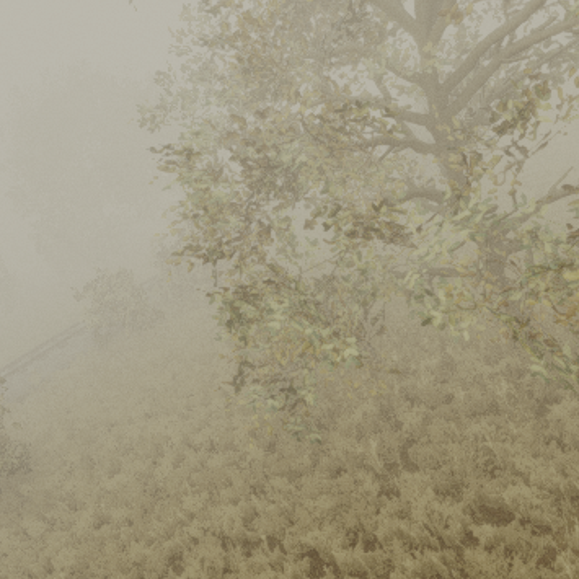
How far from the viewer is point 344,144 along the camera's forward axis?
25.2 feet

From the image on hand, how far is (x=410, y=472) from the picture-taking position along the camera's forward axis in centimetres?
957

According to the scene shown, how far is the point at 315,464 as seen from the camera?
1059 centimetres

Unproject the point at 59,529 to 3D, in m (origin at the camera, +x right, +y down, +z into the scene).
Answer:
(-5.08, 5.24, 11.03)

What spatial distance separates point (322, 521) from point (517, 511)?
278cm

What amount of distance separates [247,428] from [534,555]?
13.5 feet

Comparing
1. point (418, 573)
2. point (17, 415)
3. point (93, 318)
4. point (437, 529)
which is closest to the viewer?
point (418, 573)

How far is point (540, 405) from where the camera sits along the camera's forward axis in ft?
32.8

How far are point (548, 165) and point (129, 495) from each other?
17716 millimetres

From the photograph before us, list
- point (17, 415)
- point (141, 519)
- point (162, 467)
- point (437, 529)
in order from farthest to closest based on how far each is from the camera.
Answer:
point (17, 415)
point (162, 467)
point (141, 519)
point (437, 529)

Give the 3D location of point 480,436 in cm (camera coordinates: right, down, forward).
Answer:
(297, 234, 913)

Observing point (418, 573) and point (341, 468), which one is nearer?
point (418, 573)

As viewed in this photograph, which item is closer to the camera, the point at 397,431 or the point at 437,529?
the point at 437,529

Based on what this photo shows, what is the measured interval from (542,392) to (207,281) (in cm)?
1591

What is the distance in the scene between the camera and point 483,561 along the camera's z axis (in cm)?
692

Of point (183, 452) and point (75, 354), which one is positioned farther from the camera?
point (75, 354)

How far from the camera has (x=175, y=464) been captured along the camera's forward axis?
1200 cm

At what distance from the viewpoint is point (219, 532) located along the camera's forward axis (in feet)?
31.5

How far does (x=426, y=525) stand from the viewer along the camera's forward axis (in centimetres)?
786

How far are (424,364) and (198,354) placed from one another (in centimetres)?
757
